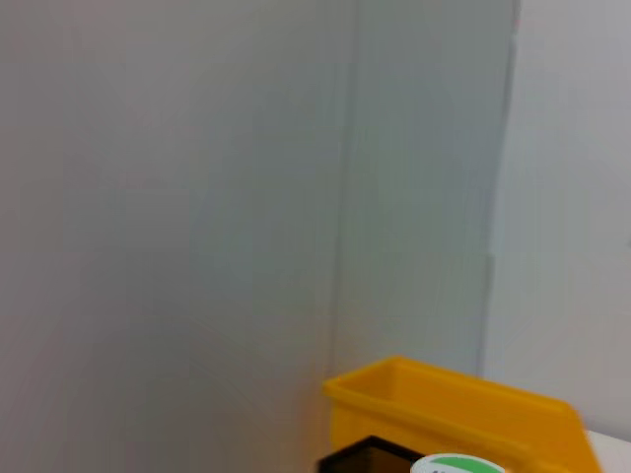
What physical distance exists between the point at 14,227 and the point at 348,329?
366mm

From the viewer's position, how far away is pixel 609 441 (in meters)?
0.794

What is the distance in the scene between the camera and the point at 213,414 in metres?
0.487

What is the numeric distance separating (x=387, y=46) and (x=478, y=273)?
40.5 cm

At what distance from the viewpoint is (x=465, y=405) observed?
23.72 inches

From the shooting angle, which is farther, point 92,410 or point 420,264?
point 420,264

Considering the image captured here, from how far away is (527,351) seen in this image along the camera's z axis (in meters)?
0.898

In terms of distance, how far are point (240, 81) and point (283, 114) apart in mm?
57

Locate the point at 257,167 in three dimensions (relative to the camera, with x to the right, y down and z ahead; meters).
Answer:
(-0.042, -0.059, 0.493)

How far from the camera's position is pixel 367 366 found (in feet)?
1.995

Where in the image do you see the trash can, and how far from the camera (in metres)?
(463, 408), 0.603 metres

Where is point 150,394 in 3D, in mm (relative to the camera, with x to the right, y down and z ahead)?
(-114, 112, 435)

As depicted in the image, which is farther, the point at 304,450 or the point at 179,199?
the point at 304,450

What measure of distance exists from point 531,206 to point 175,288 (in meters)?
0.617

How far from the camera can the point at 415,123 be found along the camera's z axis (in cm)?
68.8

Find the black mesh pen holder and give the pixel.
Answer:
(365, 458)

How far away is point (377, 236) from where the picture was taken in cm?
65.1

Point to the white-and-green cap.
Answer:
(458,465)

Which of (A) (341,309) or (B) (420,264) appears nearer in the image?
(A) (341,309)

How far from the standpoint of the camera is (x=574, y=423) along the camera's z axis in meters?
0.548
